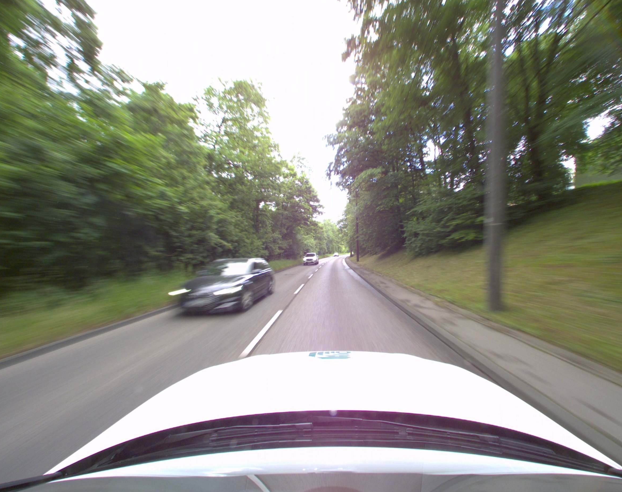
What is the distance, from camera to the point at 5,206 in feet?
19.0

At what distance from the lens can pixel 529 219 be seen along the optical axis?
10954 millimetres

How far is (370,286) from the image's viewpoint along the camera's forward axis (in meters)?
11.5

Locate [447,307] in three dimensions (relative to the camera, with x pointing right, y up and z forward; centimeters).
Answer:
(335, -148, 610)

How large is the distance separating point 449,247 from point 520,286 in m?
8.71

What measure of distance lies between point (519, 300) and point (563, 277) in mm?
1139

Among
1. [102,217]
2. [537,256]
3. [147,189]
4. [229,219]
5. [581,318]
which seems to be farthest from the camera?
[229,219]

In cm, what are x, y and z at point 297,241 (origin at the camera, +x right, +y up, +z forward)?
(-213, 73, 4591)

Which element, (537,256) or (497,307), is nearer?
(497,307)

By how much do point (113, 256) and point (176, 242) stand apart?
2261 mm

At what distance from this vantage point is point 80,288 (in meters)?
9.20

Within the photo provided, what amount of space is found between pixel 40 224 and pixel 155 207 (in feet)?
12.3

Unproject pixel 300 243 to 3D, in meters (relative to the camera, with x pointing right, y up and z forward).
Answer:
(-1.69, 0.41, 46.40)

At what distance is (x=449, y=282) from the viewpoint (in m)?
8.41

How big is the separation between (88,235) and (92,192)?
46.2 inches

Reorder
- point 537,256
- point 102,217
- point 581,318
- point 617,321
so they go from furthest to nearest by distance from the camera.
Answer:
point 102,217 → point 537,256 → point 581,318 → point 617,321

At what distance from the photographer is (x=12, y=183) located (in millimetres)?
5360

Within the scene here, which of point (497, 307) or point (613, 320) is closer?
point (613, 320)

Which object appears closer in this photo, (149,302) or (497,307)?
(497,307)

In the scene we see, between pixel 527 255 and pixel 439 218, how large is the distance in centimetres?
789

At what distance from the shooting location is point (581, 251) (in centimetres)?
589

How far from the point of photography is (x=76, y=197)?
6.42 meters

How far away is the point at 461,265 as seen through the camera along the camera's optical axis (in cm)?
975
